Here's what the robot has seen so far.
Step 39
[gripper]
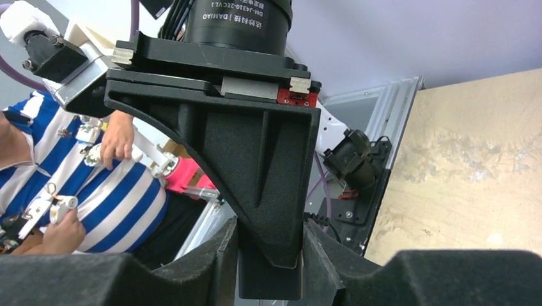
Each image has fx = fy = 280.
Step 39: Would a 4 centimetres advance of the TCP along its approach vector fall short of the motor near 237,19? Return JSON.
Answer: {"result": true}
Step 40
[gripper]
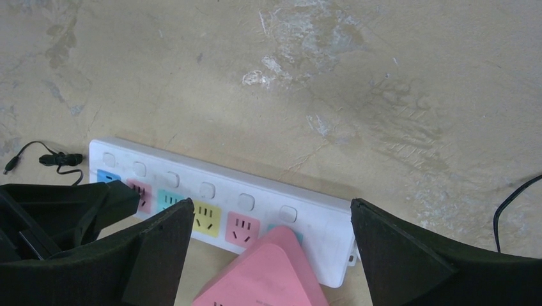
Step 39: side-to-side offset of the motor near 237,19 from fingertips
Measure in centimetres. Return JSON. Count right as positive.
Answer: {"right_cm": -1.6}
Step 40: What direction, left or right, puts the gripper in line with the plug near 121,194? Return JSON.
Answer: {"result": "left"}
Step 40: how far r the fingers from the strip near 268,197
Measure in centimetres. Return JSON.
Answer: {"result_cm": 10.8}
